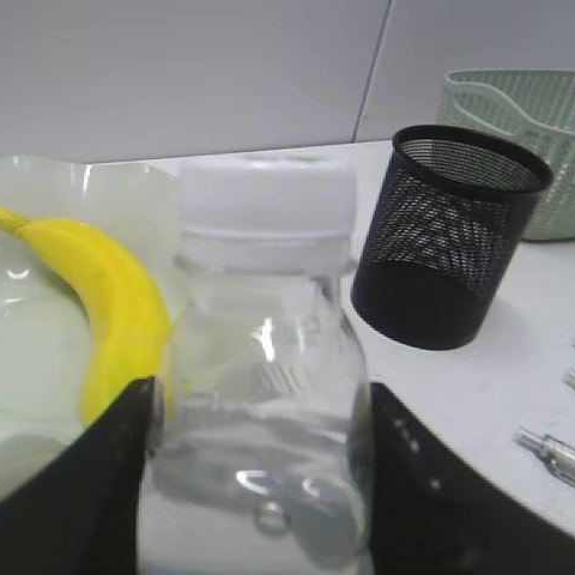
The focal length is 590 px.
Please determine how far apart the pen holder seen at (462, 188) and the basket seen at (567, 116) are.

366 mm

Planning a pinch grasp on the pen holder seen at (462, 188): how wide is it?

72 mm

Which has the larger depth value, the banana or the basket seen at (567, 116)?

the basket

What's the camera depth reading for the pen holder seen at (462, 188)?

275 mm

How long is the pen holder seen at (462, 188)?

126 mm

